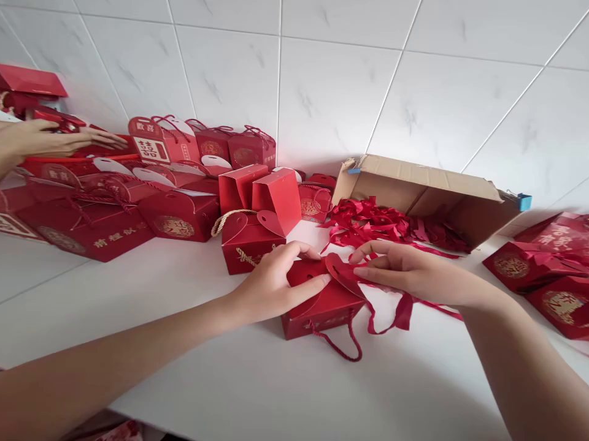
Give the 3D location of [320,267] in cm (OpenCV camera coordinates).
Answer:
(3.5, 8.1, 24.8)

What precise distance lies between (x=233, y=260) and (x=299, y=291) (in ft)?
0.50

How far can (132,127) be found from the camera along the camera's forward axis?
48.9 centimetres

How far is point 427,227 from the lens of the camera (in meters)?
0.47

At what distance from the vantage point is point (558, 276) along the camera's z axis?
0.866 feet

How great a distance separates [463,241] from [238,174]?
52.5cm

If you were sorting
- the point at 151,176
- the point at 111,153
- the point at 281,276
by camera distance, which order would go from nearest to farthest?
1. the point at 281,276
2. the point at 151,176
3. the point at 111,153

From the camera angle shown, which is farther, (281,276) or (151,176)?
(151,176)

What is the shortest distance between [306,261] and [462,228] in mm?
452

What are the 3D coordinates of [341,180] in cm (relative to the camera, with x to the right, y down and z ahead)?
(10.8, -12.0, 43.0)

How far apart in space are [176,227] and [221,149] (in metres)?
0.31

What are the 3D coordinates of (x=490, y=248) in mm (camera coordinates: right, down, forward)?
(517, 99, 442)

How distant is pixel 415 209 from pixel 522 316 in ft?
1.53

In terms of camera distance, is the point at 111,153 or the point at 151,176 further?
the point at 111,153

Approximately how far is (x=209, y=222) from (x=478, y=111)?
61.7cm

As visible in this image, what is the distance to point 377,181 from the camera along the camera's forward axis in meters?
0.52

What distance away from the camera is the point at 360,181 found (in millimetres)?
539

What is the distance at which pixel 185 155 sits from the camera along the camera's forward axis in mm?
544

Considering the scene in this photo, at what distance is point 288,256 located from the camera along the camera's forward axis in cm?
21.6

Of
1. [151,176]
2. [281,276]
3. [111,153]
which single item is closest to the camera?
[281,276]

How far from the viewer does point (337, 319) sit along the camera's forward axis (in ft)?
0.74

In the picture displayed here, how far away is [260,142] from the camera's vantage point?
496mm
